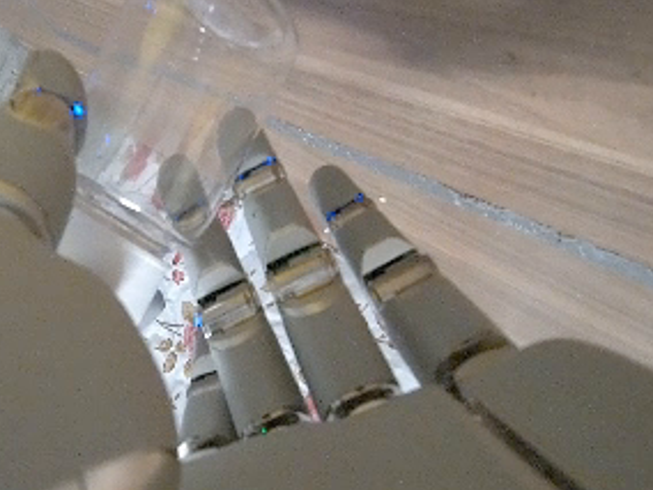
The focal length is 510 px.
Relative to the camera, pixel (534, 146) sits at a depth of 21.5 cm.
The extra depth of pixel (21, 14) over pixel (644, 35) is 34.1 cm.
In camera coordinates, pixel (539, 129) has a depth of 20.5 cm.
